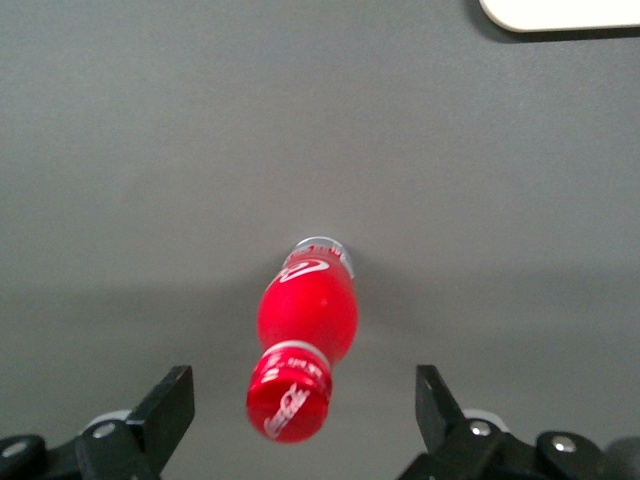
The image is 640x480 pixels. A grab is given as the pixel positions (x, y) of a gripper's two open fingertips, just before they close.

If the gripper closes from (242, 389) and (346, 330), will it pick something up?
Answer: Yes

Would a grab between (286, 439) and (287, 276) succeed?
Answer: Yes

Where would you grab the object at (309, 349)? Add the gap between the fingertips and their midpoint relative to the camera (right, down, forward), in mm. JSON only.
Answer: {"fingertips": [[233, 351], [357, 372]], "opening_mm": 50, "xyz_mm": [-11, 48, 152]}

